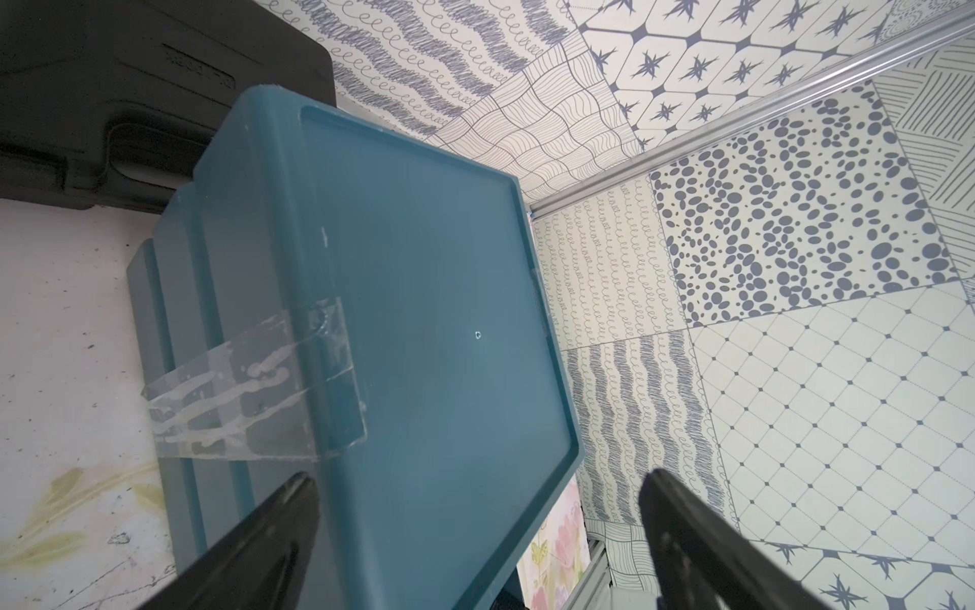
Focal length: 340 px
in the cam frame, jaws up or down toward the black case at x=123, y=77 Answer: Up
Give me the side offset to the black case, measured from the fingertips. [millimetres] Answer: Left: 224 millimeters
What is the depth gap between the gripper fingertips and the black case, along the approach direction only in millimetres? Answer: 187 millimeters
